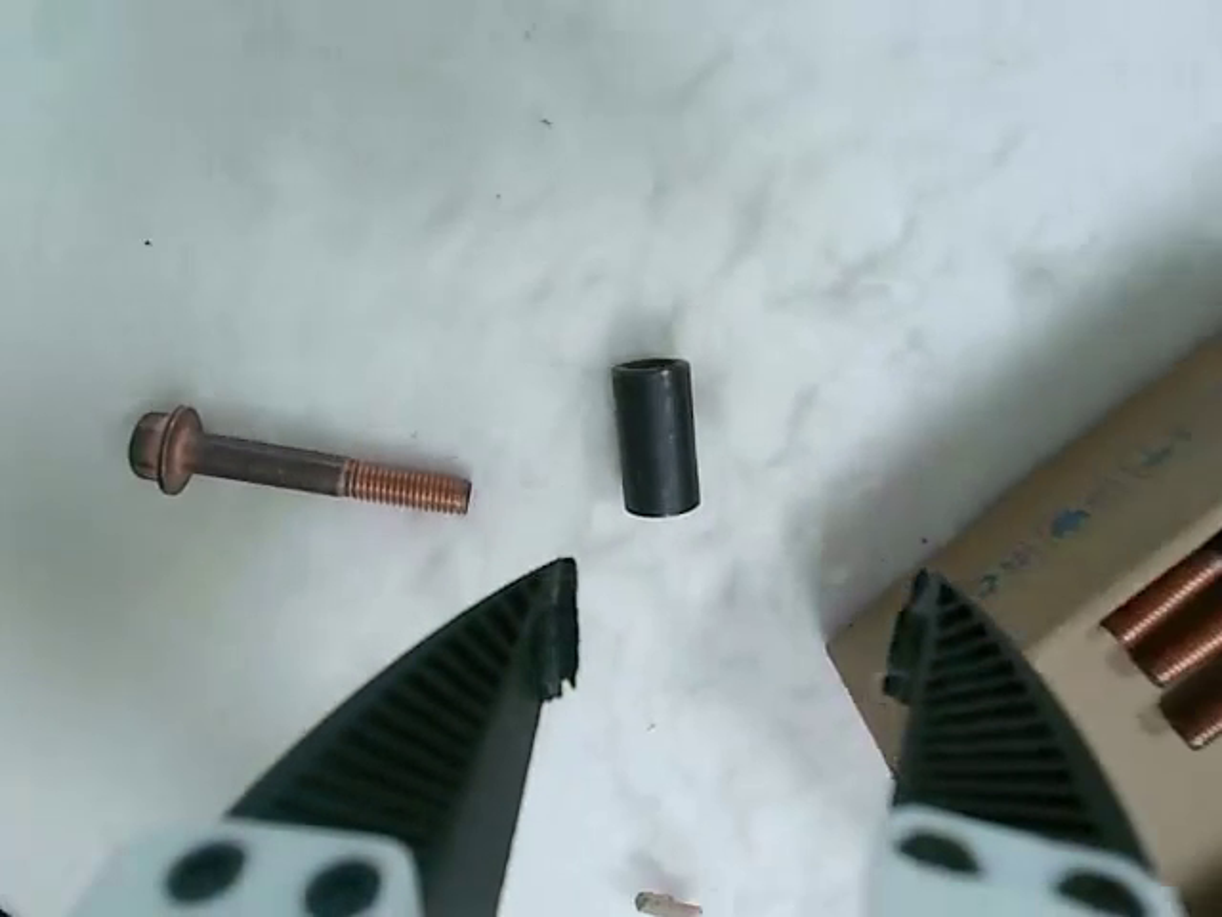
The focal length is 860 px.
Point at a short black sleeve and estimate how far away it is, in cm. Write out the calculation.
Location: (653, 436)
Endpoints: (650, 360), (661, 516)
Span in pixels = √((661 − 650)² + (516 − 360)²) = 156 px
Physical span ≈ 3.5 cm
Depth = focal length × physical span ÷ span in pixels = 860 × 3.5 ÷ 156 = 19.3 cm
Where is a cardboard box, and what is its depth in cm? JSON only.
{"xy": [1041, 554], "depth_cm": 18.5}
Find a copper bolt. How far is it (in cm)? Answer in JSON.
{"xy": [296, 465], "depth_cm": 19.4}
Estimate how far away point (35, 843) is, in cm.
22.6
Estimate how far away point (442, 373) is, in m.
0.199
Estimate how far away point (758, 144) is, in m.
0.187
